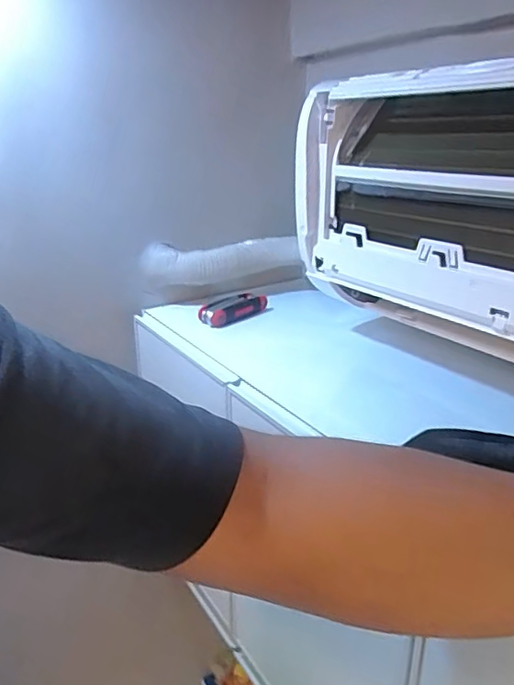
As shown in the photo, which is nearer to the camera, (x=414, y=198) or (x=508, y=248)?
(x=508, y=248)

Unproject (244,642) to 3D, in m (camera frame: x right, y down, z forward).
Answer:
(-0.016, 0.364, 0.675)

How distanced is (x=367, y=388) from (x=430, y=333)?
0.12 meters

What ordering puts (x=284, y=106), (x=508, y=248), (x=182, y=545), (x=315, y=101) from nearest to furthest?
(x=182, y=545), (x=508, y=248), (x=315, y=101), (x=284, y=106)

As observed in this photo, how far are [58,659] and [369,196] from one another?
116.1 cm

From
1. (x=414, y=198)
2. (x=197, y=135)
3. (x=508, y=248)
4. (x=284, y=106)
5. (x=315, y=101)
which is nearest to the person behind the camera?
(x=508, y=248)

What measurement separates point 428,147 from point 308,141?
0.13 meters

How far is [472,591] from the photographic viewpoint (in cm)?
28.5

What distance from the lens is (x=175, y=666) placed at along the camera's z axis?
1150 mm

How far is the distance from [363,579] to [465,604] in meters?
0.05

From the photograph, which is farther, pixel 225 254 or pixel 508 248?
pixel 225 254

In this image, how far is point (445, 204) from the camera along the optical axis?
0.48m

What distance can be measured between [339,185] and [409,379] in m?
0.24

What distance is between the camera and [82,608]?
1188mm

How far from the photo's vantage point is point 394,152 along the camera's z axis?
53.3 centimetres

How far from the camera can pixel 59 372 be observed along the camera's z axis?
0.28m

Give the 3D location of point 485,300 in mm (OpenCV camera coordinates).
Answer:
(190, -36, 454)

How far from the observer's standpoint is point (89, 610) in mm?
1187

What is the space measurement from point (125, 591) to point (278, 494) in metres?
1.04

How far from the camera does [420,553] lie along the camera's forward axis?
0.956ft

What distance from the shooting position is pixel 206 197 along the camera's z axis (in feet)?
4.01

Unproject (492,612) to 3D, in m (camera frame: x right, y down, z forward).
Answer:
(0.119, 0.135, 0.284)

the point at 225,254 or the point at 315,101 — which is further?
the point at 225,254
